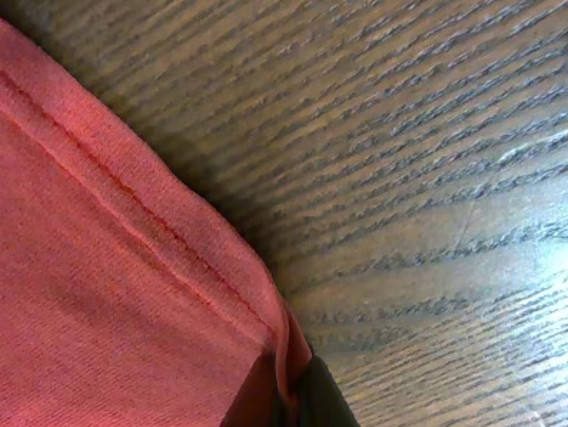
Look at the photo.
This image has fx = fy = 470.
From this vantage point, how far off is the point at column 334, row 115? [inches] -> The camera is 3.3 in from the point at column 334, row 115.
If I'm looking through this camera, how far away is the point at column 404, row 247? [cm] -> Maybe 8.8 cm.
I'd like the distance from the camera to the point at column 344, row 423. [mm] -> It's about 65 mm away.
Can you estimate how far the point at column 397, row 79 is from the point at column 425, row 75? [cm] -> Best guess: 0.5 cm.
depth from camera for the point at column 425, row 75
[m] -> I'd estimate 0.080 m.
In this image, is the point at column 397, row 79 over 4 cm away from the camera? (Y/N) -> Y.
